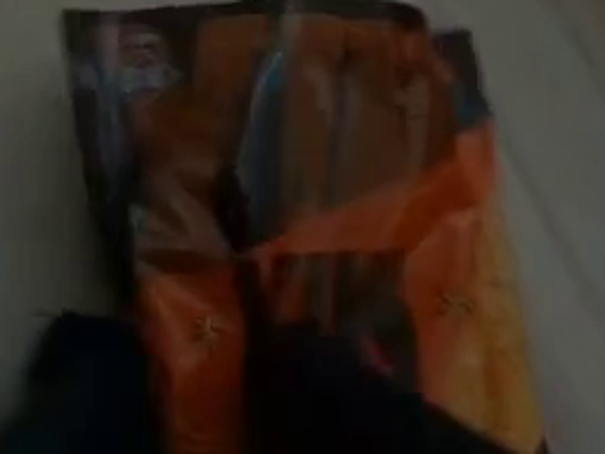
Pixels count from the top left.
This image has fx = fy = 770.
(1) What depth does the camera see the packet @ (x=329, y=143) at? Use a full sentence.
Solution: The z-distance from the camera to the packet @ (x=329, y=143) is 9.6 centimeters.
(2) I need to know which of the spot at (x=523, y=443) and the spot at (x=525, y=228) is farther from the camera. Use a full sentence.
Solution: Of the spot at (x=523, y=443) and the spot at (x=525, y=228), the one sitting further away is the spot at (x=525, y=228).
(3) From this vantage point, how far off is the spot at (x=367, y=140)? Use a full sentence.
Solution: The spot at (x=367, y=140) appears at a camera distance of 9.9 centimeters.
